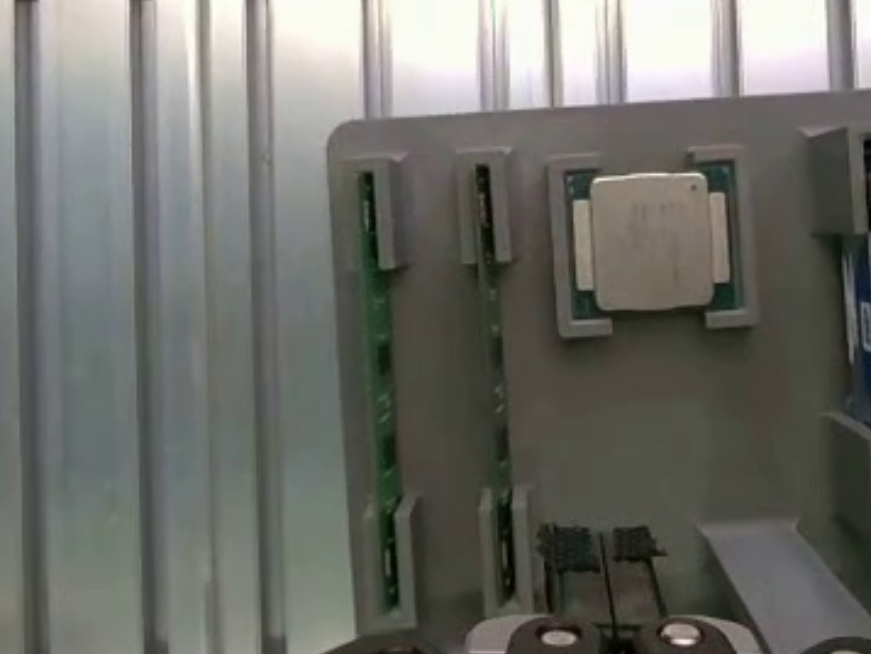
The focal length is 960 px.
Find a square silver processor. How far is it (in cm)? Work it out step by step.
Position in the image: (647, 215)
Edge pixels: (649, 174), (654, 310)
Apparent size = sqrt((654 - 649)^2 + (310 - 174)^2) = 136 px
Real size: about 4.3 cm
Distance = focal length * real size / apparent size = 960 * 4.3 / 136 = 30.4 cm
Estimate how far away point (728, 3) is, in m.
0.34
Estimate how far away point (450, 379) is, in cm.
31.6
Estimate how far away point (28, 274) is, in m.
0.32
